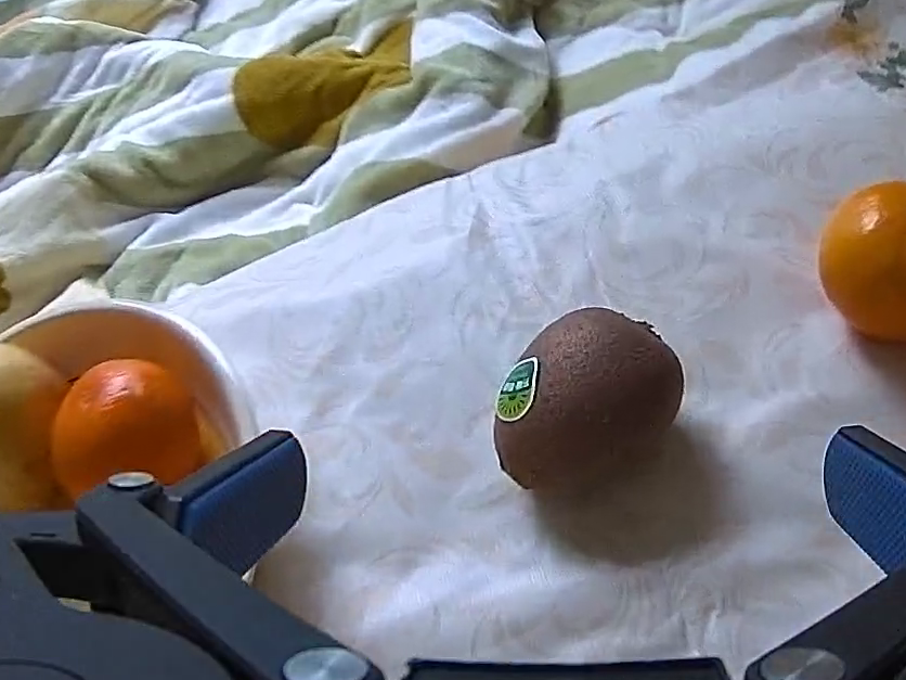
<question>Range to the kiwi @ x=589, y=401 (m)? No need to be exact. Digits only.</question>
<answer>0.23</answer>
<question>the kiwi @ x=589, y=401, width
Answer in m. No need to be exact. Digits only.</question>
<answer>0.05</answer>
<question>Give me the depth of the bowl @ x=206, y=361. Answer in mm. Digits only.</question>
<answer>260</answer>
